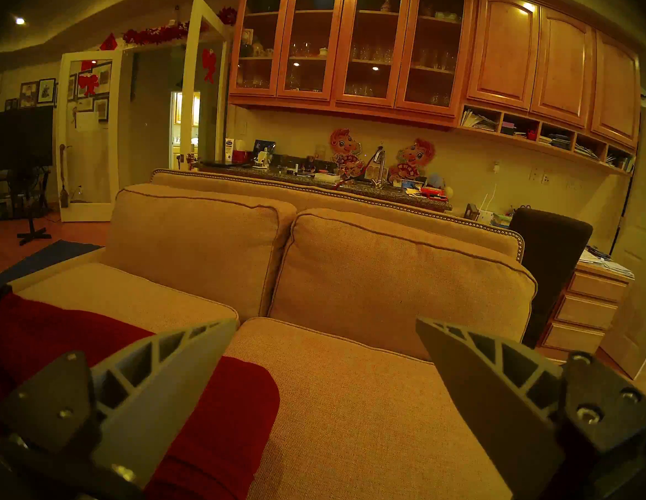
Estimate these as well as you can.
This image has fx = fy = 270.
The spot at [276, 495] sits 268 mm from the camera.
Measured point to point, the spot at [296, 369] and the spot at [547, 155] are 2324 mm apart.
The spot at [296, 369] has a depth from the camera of 486 mm.
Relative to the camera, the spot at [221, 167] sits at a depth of 1823 mm.
